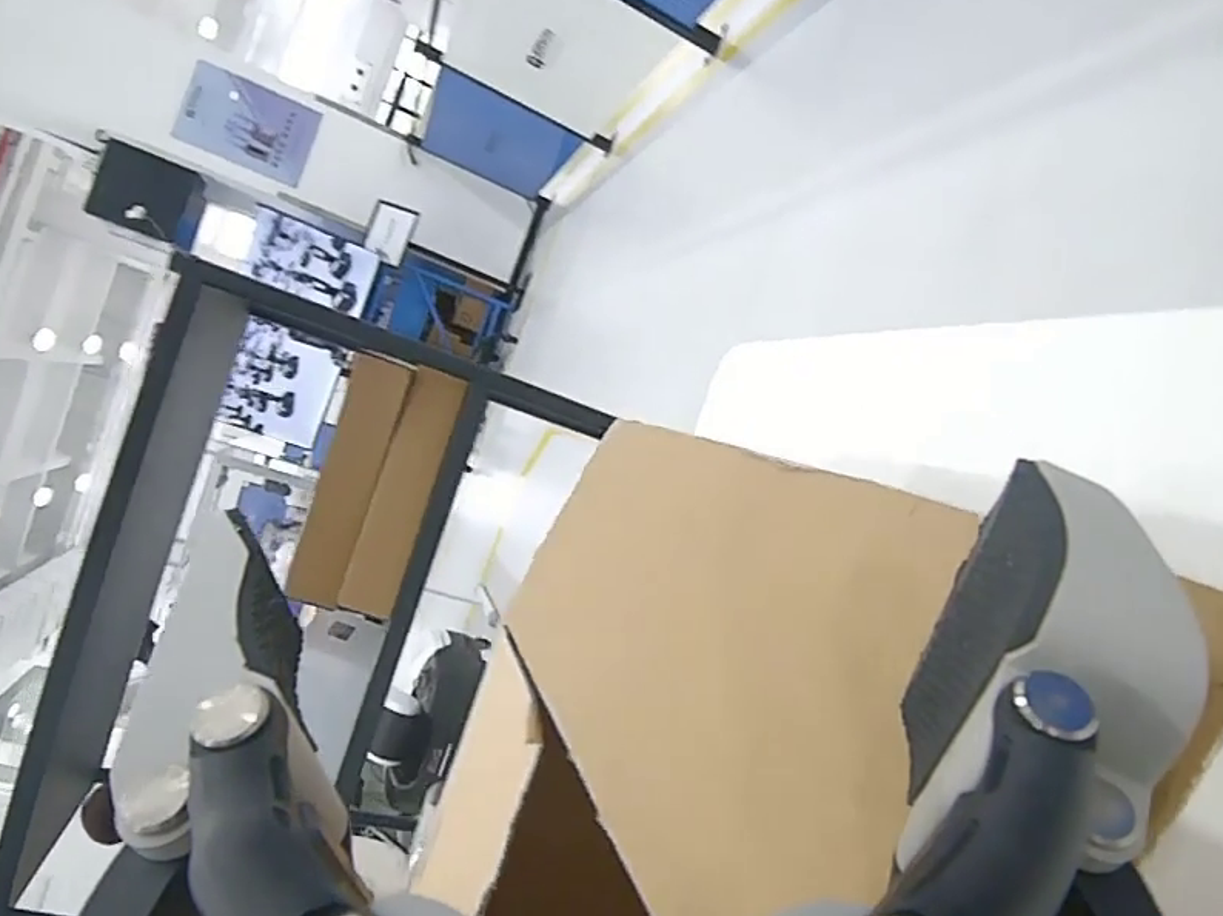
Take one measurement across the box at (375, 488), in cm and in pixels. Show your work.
Actual span ~ 12.0 cm
Edge pixels: (321, 471), (425, 504)
Apparent span = sqrt((425 - 321)**2 + (504 - 471)**2) = 109 px
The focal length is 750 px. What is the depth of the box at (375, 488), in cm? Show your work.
Depth = focal length * actual span / apparent span = 750 * 12.0 / 109 = 82.6 cm
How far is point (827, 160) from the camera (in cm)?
161.0
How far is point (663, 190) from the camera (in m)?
2.455
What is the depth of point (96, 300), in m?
4.693
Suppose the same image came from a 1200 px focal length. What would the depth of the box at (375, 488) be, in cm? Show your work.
Depth = focal length * actual span / apparent span = 1200 * 12.0 / 109 = 132.1 cm
